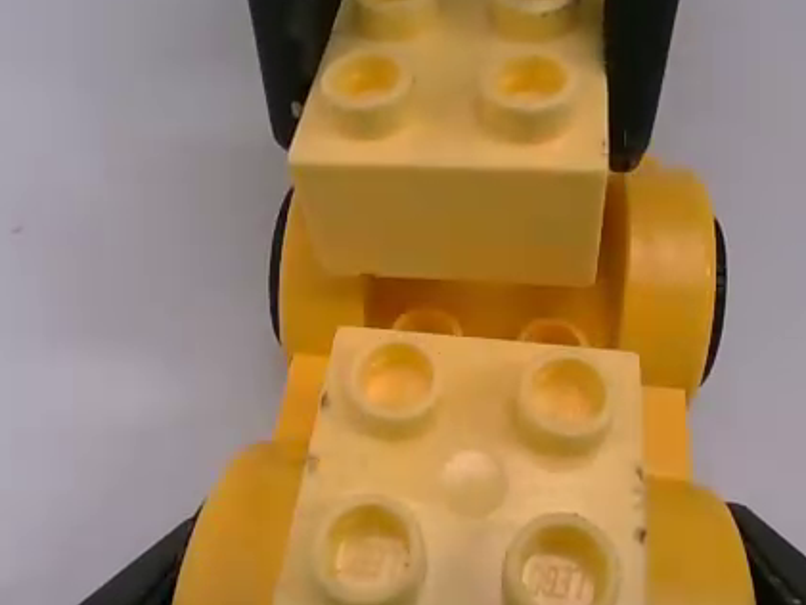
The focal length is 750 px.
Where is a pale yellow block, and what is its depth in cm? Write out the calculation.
Position in the image: (460, 590)
Edge pixels: (291, 531), (644, 531)
Apparent size = 644 - 291 = 353 px
Actual size: about 3.1 cm
Distance = focal length * actual size / apparent size = 750 * 3.1 / 353 = 6.6 cm
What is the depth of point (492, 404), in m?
0.072
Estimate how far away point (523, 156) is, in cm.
7.4
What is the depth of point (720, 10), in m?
0.174
